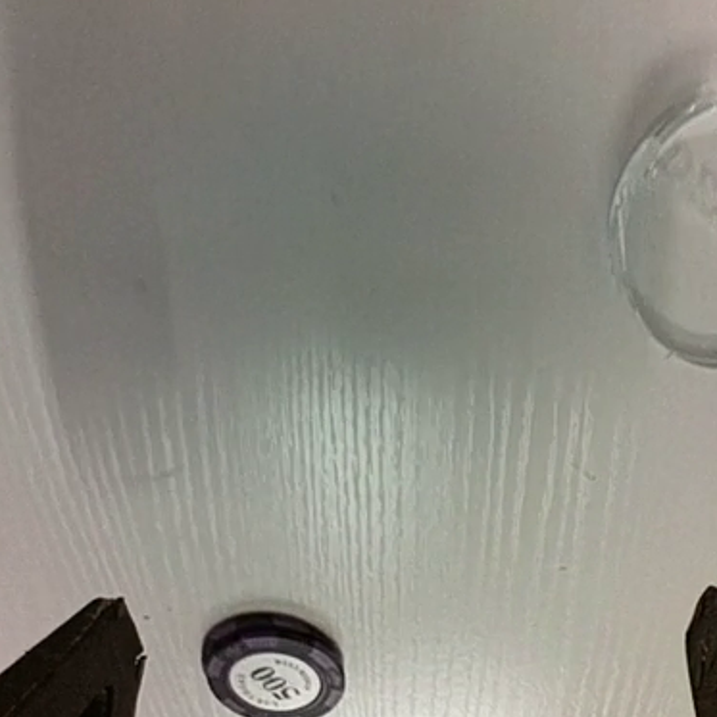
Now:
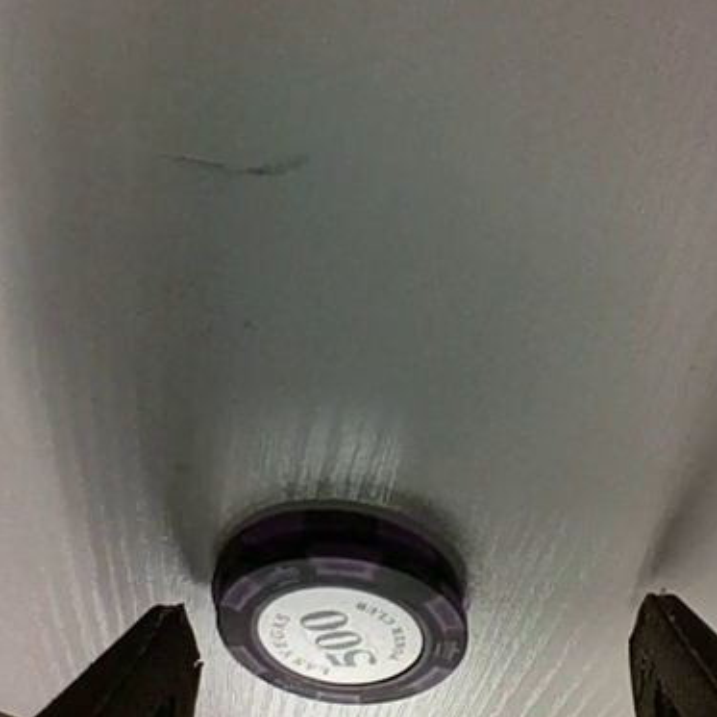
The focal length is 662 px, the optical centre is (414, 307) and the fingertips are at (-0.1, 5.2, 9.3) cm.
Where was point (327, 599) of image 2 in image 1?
[260, 661]
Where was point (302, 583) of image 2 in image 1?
[244, 654]
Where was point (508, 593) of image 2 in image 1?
[355, 640]
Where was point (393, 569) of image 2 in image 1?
[286, 639]
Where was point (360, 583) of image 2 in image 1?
[272, 649]
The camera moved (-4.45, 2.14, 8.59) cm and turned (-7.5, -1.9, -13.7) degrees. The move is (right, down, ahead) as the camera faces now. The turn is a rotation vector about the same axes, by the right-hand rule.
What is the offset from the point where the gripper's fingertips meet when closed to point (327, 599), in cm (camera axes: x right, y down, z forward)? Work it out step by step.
In image 1: (260, 661)
Lens distortion: too large to triangulate
Depth by eye ≈ 9.1 cm
Right of the camera ≈ -1.3 cm
Down from the camera ≈ 4.3 cm
From the fingertips = (right, down, depth) - fingertips = (-1.3, 4.3, 9.1) - (-0.1, 5.2, 9.3) = (-1.2, -0.9, -0.2) cm
If I closed now, would that point be between the fingertips? yes
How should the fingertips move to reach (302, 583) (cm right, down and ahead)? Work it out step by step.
In image 1: (244, 654)
Lens distortion: too large to triangulate
Depth by eye ≈ 8.9 cm
Right of the camera ≈ -1.6 cm
Down from the camera ≈ 4.0 cm
From the fingertips = (right, down, depth) - fingertips = (-1.6, 4.0, 8.9) - (-0.1, 5.2, 9.3) = (-1.5, -1.2, -0.4) cm
If I closed now, would that point be between the fingertips? maybe
